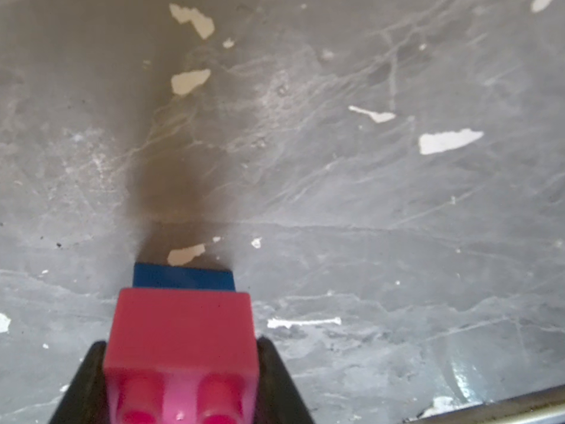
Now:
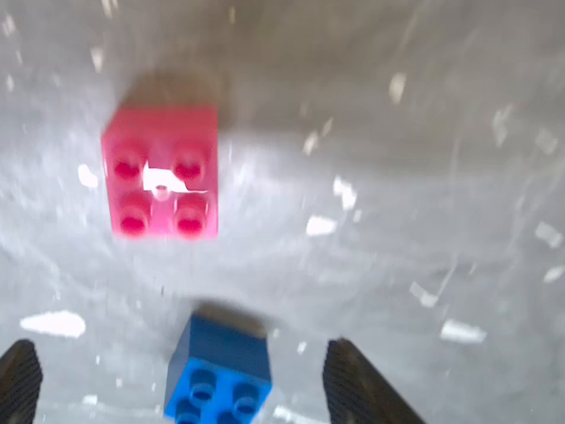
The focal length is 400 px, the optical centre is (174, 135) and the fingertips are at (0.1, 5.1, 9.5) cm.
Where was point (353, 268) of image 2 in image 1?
[262, 115]
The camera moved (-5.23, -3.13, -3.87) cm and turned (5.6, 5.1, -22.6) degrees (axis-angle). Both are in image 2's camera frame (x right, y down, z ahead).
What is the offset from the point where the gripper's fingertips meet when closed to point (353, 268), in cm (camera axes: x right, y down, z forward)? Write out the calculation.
Match in image 1: (262, 115)
Lens distortion: small
Without the rotation = (262, 115) rotated by (-5.6, -5.1, 22.6) degrees = (220, 181)
Disparity in x = 220 - 353 = -133 px
Pixels from centre = 220 - 174 = 46 px
Depth = (focal length * move right - pixels from centre * move ahead) / disparity = (400 * (-5.23) - 46 * (-3.87)) / (-133) = (-2092 - (-178.02)) / (-133) = -1913.98 / (-133) = 14.4 cm
Right of the camera ≈ 6.4 cm
Down from the camera ≈ 4.5 cm
Offset = (right, down, depth) - fingertips = (6.4, 4.5, 14.4) - (0.1, 5.1, 9.5) = (6.3, -0.6, 4.9) cm
Would the fingertips close on that exact spot? no
